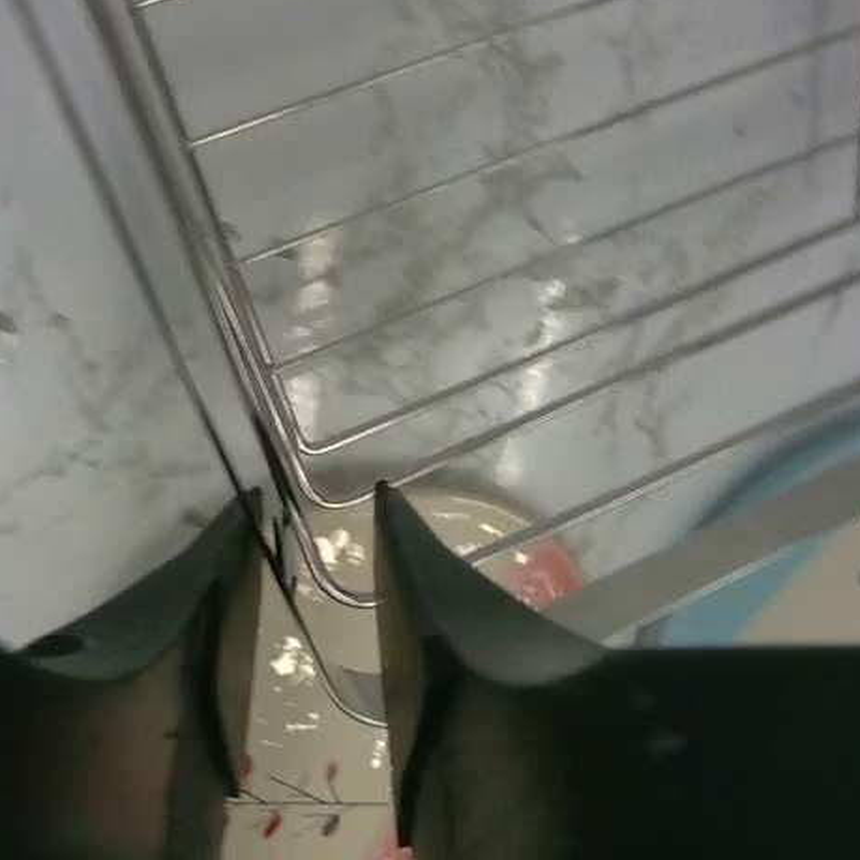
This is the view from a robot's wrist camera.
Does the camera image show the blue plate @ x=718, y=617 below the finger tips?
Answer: yes
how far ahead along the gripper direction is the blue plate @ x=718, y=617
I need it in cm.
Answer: 5.5
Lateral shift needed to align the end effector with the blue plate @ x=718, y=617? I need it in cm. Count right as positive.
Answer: 17.7
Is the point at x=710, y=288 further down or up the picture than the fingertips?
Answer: up
